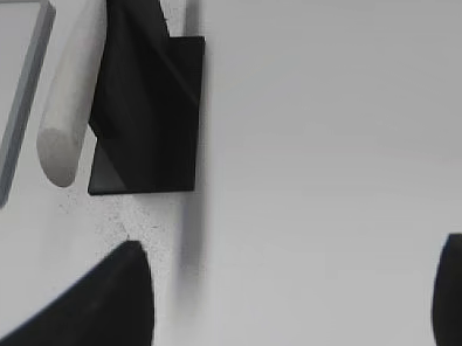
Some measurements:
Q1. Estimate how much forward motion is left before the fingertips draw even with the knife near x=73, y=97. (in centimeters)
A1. In the gripper's forward direction, the gap from the tips to the knife near x=73, y=97 measures 19 cm.

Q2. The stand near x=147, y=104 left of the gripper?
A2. Yes.

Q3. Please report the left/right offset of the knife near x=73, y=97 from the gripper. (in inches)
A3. I need to move sideways to line up with the knife near x=73, y=97, and the move is 4 in left.

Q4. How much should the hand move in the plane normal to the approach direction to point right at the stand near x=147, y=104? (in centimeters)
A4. The sideways and vertical offset from the gripper's axis to the stand near x=147, y=104 is 10 cm left and 6 cm down.

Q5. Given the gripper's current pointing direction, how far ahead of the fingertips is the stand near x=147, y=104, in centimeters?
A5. In the pointing direction, the distance still to close between the jaws and the stand near x=147, y=104 is 31 cm.

